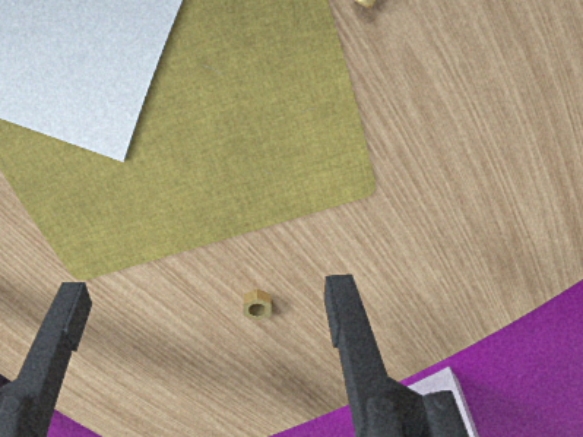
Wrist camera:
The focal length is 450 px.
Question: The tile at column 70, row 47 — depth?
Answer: About 20.1 centimetres.

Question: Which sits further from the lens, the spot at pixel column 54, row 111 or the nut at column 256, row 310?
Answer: The nut at column 256, row 310.

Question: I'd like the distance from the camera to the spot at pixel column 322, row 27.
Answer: About 21.4 centimetres.

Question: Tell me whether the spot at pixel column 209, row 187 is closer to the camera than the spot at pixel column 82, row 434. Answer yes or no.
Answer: Yes.

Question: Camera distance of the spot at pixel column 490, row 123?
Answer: About 25.3 centimetres.

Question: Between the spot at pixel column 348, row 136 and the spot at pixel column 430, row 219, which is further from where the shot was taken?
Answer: The spot at pixel column 430, row 219.

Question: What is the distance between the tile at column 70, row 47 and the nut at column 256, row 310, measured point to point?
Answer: About 21.0 centimetres.

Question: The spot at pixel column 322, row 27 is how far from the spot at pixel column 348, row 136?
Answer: About 6.4 centimetres.

